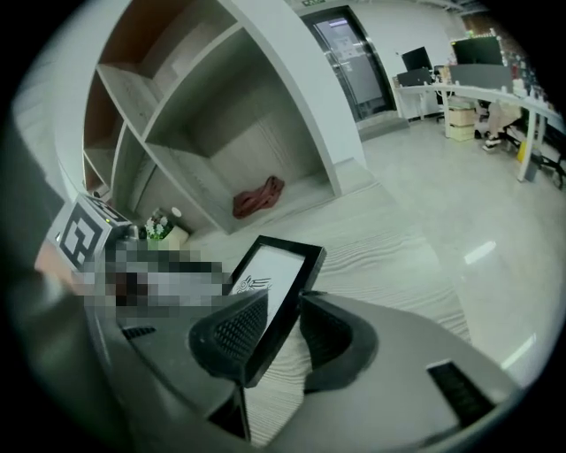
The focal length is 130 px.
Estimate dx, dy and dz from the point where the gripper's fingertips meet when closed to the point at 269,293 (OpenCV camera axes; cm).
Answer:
(-0.8, 2.4, 2.9)

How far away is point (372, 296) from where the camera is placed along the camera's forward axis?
93mm

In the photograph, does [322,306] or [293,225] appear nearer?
[322,306]

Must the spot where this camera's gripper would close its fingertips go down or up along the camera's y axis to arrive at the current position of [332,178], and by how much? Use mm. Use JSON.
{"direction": "up", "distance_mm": 121}

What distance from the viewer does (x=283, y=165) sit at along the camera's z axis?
31.1 cm

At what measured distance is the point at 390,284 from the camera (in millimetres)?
91

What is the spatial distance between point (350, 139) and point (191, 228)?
2.160 feet

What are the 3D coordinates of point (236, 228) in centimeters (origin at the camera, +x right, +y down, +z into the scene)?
(-11.3, 1.4, 31.1)

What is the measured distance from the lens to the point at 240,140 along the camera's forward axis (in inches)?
10.84

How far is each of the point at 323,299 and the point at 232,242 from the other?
23.6cm

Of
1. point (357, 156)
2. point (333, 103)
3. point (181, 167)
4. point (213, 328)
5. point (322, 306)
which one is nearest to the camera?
point (213, 328)

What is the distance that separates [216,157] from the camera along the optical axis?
0.304 m

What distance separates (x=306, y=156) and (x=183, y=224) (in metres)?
0.569

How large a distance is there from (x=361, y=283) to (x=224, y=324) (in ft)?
0.375

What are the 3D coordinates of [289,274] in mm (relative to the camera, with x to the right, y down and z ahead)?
(7, 57, 140)

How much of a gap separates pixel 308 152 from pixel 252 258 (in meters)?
0.256

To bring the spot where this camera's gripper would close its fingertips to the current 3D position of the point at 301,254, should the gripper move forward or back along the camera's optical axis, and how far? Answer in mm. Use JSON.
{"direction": "forward", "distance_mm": 44}

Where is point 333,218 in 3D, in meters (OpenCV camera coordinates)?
(0.070, -0.006, 0.178)

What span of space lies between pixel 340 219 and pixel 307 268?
0.270 ft

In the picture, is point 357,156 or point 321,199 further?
point 357,156

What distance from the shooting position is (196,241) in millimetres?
422

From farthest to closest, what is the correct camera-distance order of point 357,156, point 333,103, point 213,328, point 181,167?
point 357,156, point 181,167, point 333,103, point 213,328

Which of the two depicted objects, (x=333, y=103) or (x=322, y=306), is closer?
(x=322, y=306)

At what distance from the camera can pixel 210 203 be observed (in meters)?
0.282

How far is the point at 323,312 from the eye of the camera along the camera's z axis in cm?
7.1

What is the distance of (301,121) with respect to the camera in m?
0.237

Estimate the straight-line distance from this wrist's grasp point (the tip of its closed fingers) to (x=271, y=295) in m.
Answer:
0.037
